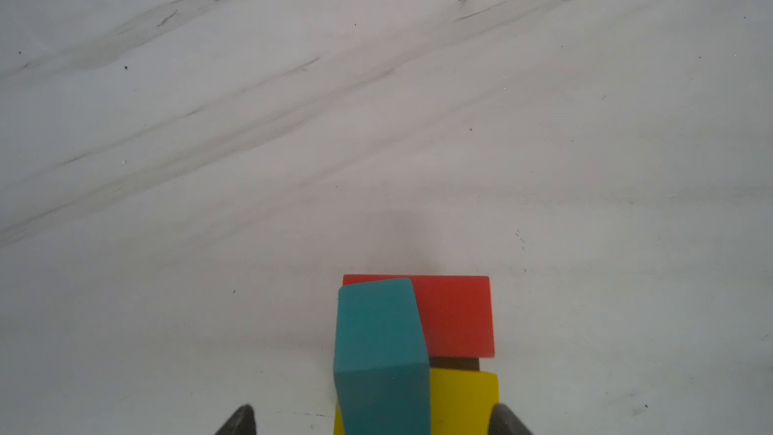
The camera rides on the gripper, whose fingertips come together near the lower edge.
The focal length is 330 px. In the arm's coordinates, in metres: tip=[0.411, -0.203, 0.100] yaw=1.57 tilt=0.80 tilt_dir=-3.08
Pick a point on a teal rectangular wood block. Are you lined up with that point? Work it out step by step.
Teal rectangular wood block: at (381, 366)
Where the gripper would land if it went straight down: (374, 418)
Gap right in the image ≈ 0.003 m
Gap up in the image ≈ 0.016 m
Image right, in the arm's axes = (cos(yaw), sin(yaw)) = (cos(1.57), sin(1.57)) = (0.001, 1.000)
Image up, in the arm's axes = (-sin(yaw), cos(yaw)) = (-1.000, 0.001)
Move = gap right × image right + gap up × image up = 0.003 × (0.001, 1.000) + 0.016 × (-1.000, 0.001) = (-0.016, 0.003) m
Target = tip + move = (0.411, -0.203) + (-0.016, 0.003) = (0.395, -0.200) m
Distance to move = √((-0.016)² + 0.003²) = 0.016 m
Lined up (within 0.02 m)? 0.016 < 0.02, so yes
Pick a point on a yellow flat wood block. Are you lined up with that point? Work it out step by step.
Yellow flat wood block: at (466, 418)
Where the gripper would land if it went straight down: (374, 418)
Gap right in the image ≈ 0.033 m
Gap up in the image ≈ -0.002 m
Image right, in the arm's axes = (cos(yaw), sin(yaw)) = (cos(1.57), sin(1.57)) = (0.001, 1.000)
Image up, in the arm's axes = (-sin(yaw), cos(yaw)) = (-1.000, 0.001)
Move = gap right × image right + gap up × image up = 0.033 × (0.001, 1.000) + (-0.002) × (-1.000, 0.001) = (0.002, 0.033) m
Target = tip + move = (0.411, -0.203) + (0.002, 0.033) = (0.413, -0.170) m
Distance to move = √(0.002² + 0.033²) = 0.033 m
Lined up (within 0.02 m)? 0.033 ≥ 0.02, so no
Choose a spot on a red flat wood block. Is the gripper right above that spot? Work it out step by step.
Red flat wood block: at (461, 315)
Where the gripper would land if it went straight down: (374, 418)
Gap right in the image ≈ 0.034 m
Gap up in the image ≈ 0.032 m
Image right, in the arm's axes = (cos(yaw), sin(yaw)) = (cos(1.57), sin(1.57)) = (0.001, 1.000)
Image up, in the arm's axes = (-sin(yaw), cos(yaw)) = (-1.000, 0.001)
Move = gap right × image right + gap up × image up = 0.034 × (0.001, 1.000) + 0.032 × (-1.000, 0.001) = (-0.032, 0.034) m
Target = tip + move = (0.411, -0.203) + (-0.032, 0.034) = (0.379, -0.169) m
Distance to move = √((-0.032)² + 0.034²) = 0.047 m
Lined up (within 0.02 m)? 0.047 ≥ 0.02, so no
